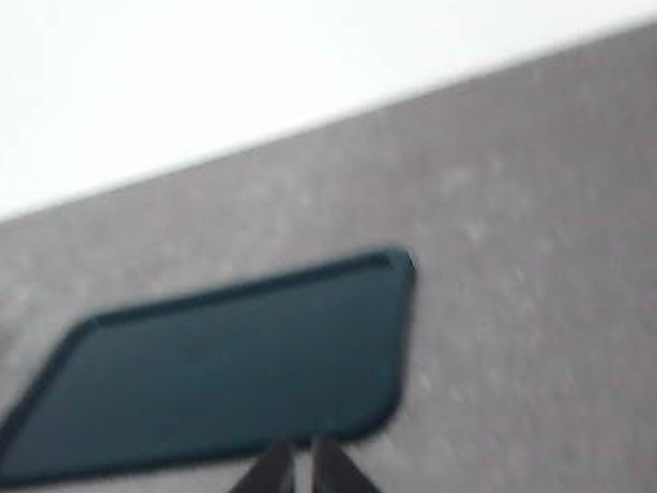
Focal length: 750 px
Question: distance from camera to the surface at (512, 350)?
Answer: That's 37.6 cm.

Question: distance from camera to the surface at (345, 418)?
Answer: That's 36.5 cm.

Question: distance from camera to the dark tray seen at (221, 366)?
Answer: That's 44.6 cm.

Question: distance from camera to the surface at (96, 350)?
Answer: That's 52.3 cm.

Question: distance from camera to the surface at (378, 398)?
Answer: That's 37.0 cm.

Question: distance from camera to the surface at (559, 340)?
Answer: That's 37.0 cm.

